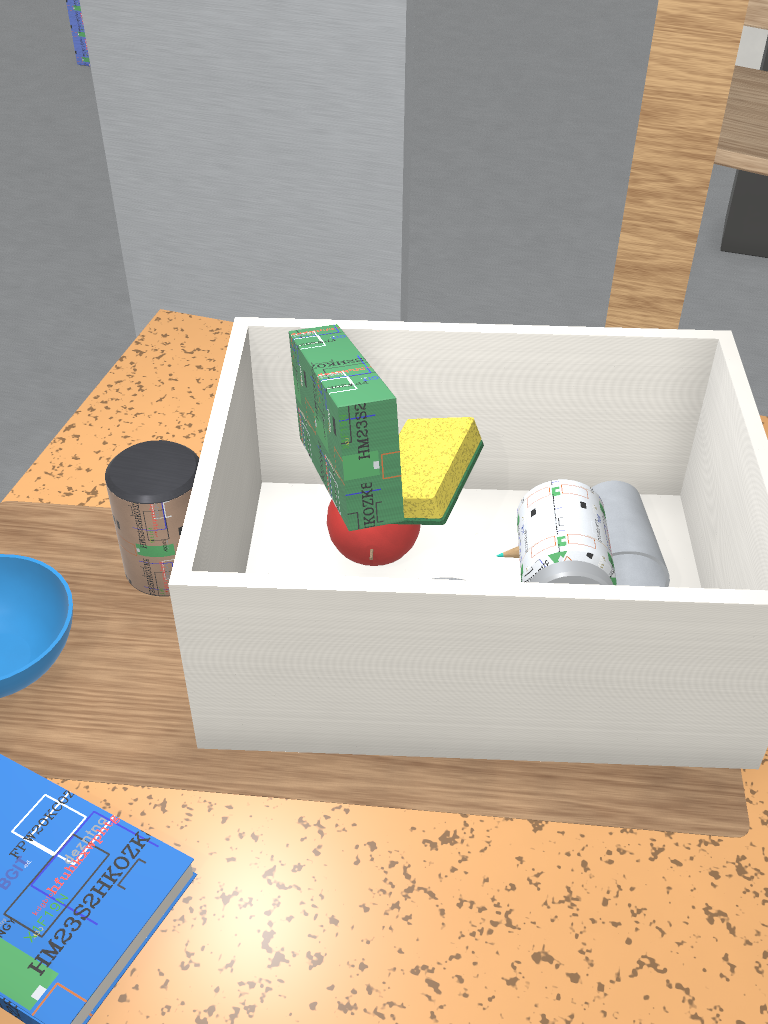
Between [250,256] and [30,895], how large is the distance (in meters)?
1.55

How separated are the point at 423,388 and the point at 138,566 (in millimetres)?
275

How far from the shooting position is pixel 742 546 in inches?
32.06

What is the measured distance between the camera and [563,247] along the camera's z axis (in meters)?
2.71

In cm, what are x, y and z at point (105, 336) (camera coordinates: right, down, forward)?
(-59.8, -37.7, 241.9)

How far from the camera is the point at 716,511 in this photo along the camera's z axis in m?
0.89

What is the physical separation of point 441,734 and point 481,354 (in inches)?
12.34

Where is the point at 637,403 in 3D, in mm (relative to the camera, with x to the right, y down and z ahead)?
(212, -91, 943)

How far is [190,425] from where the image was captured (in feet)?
3.56

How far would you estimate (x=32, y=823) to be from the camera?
0.74m

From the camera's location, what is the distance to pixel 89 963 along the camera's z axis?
0.67 m

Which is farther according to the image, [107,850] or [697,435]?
[697,435]

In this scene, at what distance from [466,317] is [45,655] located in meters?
1.81

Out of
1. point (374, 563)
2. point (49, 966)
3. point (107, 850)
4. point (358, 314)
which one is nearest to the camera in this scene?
point (49, 966)

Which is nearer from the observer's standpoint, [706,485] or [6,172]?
[706,485]

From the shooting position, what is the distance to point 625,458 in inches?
38.71

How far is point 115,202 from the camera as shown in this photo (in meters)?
2.09

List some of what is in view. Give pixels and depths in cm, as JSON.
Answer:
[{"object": "sponge", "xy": [436, 466], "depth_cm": 85.5}, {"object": "jar", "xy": [564, 535], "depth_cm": 76.2}]
